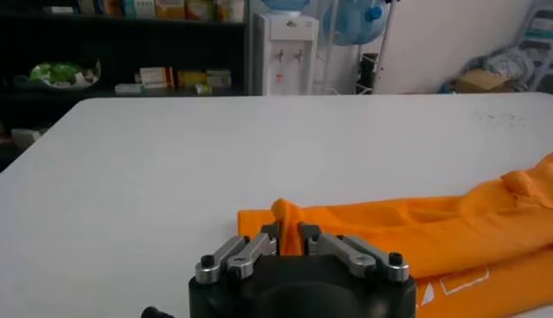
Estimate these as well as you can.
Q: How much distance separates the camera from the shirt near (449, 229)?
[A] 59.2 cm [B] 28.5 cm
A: [B]
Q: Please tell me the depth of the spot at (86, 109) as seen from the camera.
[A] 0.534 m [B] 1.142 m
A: [A]
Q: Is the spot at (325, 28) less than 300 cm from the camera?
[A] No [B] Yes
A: [B]
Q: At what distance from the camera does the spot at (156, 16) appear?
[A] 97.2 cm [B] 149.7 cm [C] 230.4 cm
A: [B]
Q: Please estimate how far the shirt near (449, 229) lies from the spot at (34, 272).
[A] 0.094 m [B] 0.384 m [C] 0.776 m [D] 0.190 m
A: [B]
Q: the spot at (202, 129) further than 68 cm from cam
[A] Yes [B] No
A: [B]
